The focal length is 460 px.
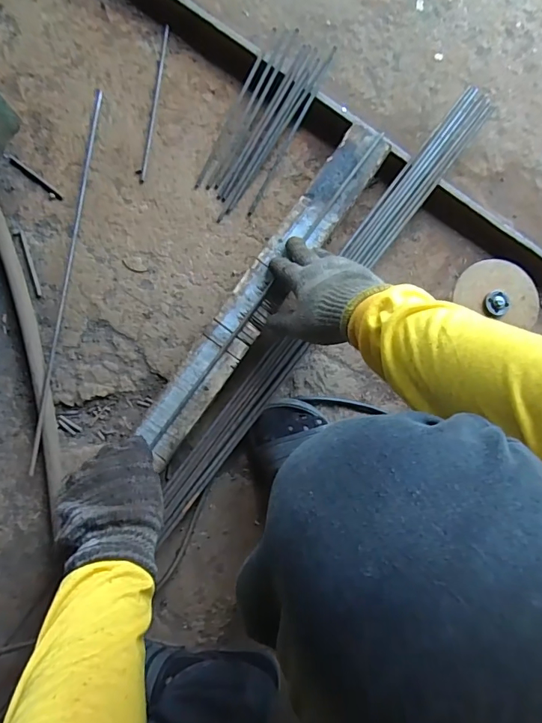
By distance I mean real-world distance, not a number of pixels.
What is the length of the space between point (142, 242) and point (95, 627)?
451 millimetres

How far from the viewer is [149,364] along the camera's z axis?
599 mm

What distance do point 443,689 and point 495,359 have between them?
198 mm

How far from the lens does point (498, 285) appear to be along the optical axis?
1.746 ft

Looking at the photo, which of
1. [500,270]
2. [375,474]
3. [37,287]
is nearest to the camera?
[375,474]

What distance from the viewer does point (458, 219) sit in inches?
24.41

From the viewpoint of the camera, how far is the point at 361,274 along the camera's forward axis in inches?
18.19

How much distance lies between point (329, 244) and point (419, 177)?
14.2 centimetres

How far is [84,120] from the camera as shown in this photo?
0.617 metres

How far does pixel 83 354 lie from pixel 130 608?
33.7 cm

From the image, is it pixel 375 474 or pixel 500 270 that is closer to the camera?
pixel 375 474

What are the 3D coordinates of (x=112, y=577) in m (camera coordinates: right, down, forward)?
(-0.131, 0.179, 0.378)

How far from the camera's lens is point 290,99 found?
603 mm

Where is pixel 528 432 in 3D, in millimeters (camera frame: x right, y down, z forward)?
(144, 40, 256)

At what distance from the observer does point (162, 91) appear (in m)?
0.628

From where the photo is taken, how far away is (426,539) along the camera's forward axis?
14.9 cm

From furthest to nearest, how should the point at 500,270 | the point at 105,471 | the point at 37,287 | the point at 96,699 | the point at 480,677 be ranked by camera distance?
the point at 37,287
the point at 500,270
the point at 105,471
the point at 96,699
the point at 480,677

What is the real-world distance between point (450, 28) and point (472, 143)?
189mm

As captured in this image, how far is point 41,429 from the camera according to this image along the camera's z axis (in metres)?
0.563

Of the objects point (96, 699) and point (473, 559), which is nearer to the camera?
point (473, 559)

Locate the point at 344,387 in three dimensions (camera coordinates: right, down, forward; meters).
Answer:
(0.098, 0.034, 0.605)

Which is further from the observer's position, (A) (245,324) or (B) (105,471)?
(A) (245,324)

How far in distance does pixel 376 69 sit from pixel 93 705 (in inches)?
30.55
